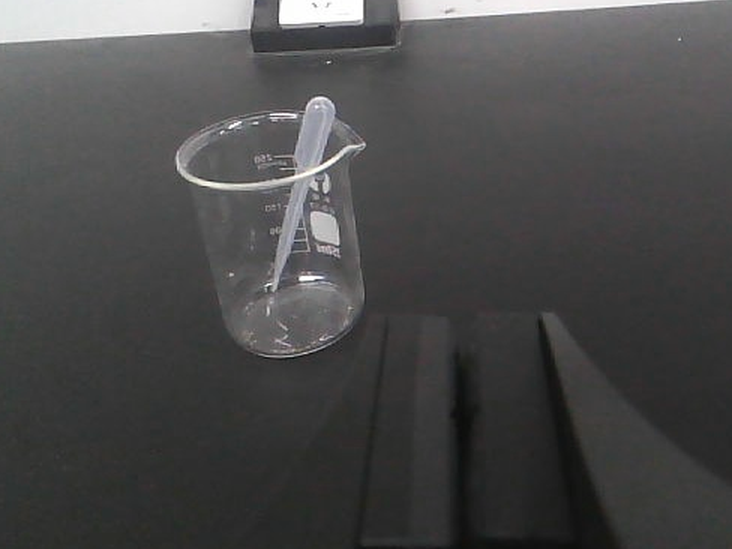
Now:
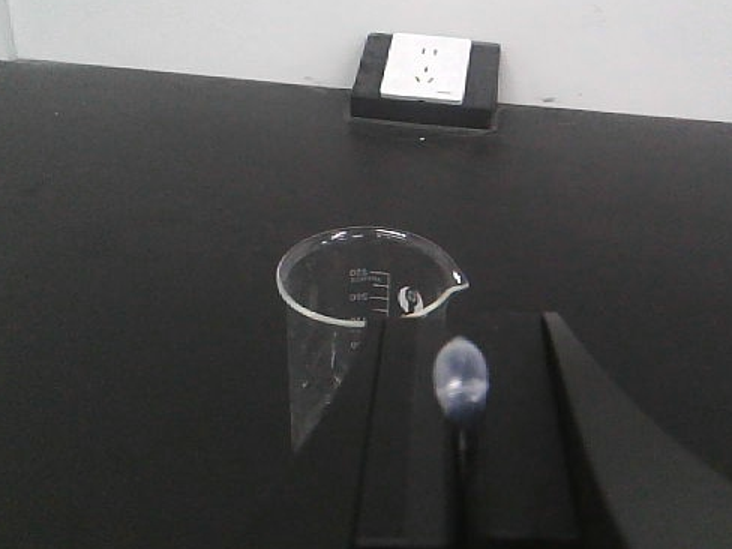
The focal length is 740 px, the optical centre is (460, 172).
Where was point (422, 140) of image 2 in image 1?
[329, 63]
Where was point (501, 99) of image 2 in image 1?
[403, 17]
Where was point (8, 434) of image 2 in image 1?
out of view
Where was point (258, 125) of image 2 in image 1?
[160, 73]
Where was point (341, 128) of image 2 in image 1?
[246, 64]
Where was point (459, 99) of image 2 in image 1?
[360, 19]
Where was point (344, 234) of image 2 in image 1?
[240, 123]
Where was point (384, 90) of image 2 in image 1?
[283, 21]
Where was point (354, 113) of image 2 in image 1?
[257, 49]
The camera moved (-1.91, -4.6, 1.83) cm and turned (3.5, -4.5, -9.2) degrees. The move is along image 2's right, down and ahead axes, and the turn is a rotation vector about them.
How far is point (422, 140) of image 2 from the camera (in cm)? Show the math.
Match in image 1: (329, 63)
Lens distortion: small
Without the rotation = (329, 63) rotated by (-3.5, 4.5, 9.2) degrees = (404, 95)
Shift in y = 95 - 140 = -45 px
Pixels from centre = 95 - 172 = -77 px
Depth = (focal length * move down - pixels from centre * move ahead) / shift = (740 * (-4.6) - (-77) * 1.83) / (-45) = (-3404 - (-140.91)) / (-45) = -3263.09 / (-45) = 72.5 cm
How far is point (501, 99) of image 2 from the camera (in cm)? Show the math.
Match in image 1: (403, 17)
Lens distortion: small
Without the rotation = (403, 17) rotated by (-3.5, 4.5, 9.2) degrees = (483, 61)
Shift in y = 61 - 99 = -38 px
Pixels from centre = 61 - 172 = -111 px
Depth = (focal length * move down - pixels from centre * move ahead) / shift = (740 * (-4.6) - (-111) * 1.83) / (-38) = (-3404 - (-203.13)) / (-38) = -3200.87 / (-38) = 84.2 cm
